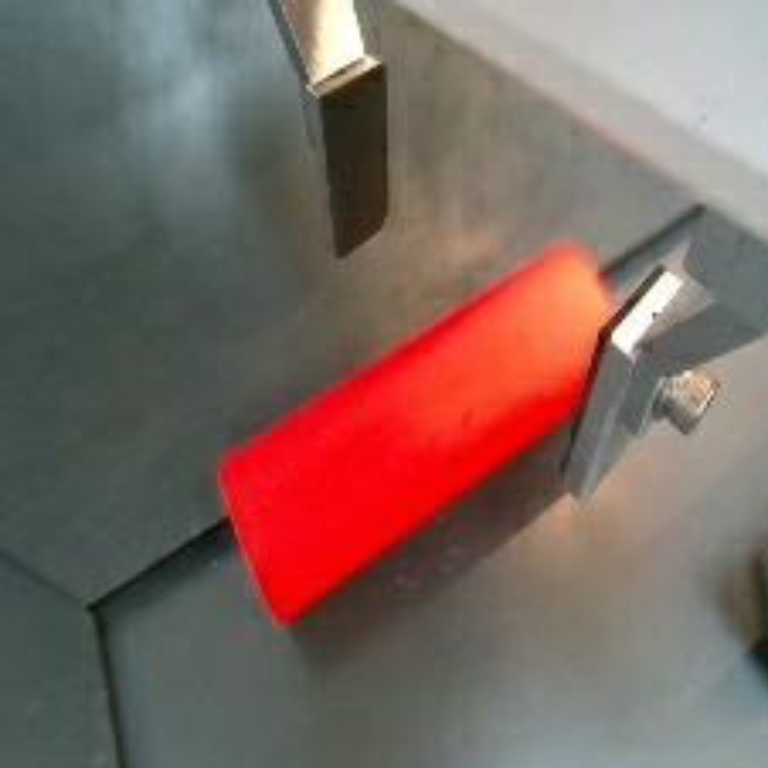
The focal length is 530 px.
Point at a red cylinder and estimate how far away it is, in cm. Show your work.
Location: (324, 491)
Edges: (244, 546), (609, 303)
Size in pixels = √((609 − 244)² + (546 − 303)²) = 438 px
Actual size ≈ 14.8 cm
Distance from the camera = focal length × actual size / size in pixels = 530 × 14.8 / 438 = 17.9 cm
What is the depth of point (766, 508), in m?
0.214
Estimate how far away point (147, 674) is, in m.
0.196
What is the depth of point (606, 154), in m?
0.259
